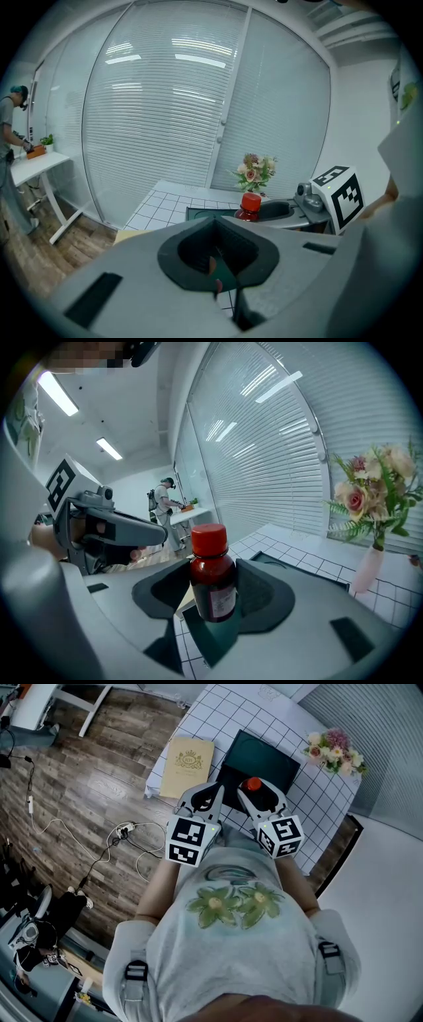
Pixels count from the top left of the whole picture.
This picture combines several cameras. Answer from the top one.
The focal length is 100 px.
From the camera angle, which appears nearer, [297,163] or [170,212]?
[170,212]

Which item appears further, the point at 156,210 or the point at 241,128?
the point at 241,128

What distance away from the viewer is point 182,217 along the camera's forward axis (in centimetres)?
38.2

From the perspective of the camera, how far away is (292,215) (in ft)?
0.368

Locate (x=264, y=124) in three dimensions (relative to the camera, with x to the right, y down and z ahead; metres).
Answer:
(0.352, -0.297, 0.593)

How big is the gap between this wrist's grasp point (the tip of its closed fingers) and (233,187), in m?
0.617

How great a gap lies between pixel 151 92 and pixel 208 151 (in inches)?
20.33

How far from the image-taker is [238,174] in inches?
15.02

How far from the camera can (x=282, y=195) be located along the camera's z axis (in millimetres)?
809

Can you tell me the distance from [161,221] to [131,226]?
0.113 meters

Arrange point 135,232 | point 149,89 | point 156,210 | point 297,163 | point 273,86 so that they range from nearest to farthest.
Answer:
point 135,232, point 156,210, point 149,89, point 273,86, point 297,163

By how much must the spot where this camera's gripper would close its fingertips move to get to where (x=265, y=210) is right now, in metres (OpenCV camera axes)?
(0.098, 0.029, 0.064)

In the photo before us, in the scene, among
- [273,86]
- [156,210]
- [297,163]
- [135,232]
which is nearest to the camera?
[135,232]

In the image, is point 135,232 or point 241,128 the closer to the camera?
point 135,232

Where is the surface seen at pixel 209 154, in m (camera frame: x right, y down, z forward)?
(-0.019, -0.086, 0.615)

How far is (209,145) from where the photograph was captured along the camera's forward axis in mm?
598

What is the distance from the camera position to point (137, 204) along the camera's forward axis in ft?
2.153

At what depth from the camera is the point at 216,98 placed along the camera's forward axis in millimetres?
515

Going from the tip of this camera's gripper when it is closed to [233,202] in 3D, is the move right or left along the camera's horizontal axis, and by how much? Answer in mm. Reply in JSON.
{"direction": "right", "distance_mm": 118}

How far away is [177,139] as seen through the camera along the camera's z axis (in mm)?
566

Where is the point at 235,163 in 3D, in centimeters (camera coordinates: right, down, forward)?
(15.7, -3.0, 65.6)

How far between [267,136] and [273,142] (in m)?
0.074

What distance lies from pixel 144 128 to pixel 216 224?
663 mm

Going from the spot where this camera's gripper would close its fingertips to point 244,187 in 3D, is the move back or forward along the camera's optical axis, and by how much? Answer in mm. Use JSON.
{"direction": "forward", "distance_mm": 265}

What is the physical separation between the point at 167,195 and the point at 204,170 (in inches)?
10.72

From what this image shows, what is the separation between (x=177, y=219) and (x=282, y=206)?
1.201 feet

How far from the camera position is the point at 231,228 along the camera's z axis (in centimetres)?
8.1
